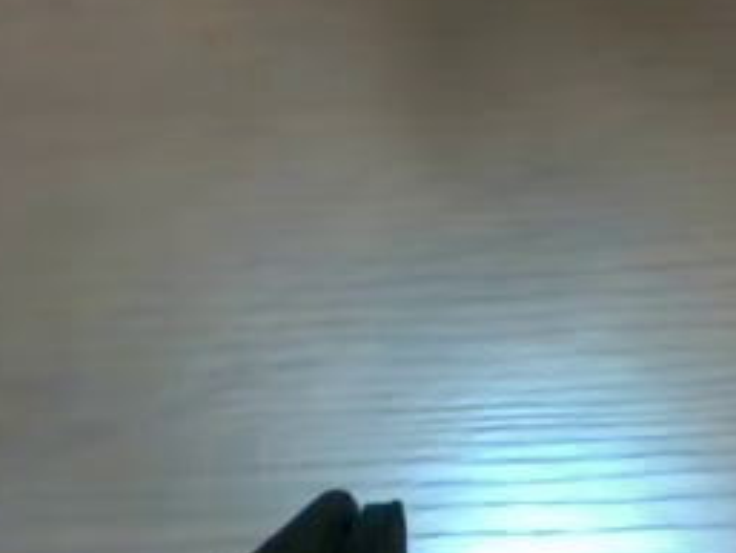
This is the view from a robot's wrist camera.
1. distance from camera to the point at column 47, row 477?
Approximately 23.5 cm.
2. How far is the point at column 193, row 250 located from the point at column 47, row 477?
I'd say 6.2 cm.
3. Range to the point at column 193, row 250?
The depth is 22.2 cm.
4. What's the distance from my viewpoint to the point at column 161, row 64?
It's 21.7 cm away.
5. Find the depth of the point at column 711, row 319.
Around 20.8 cm.
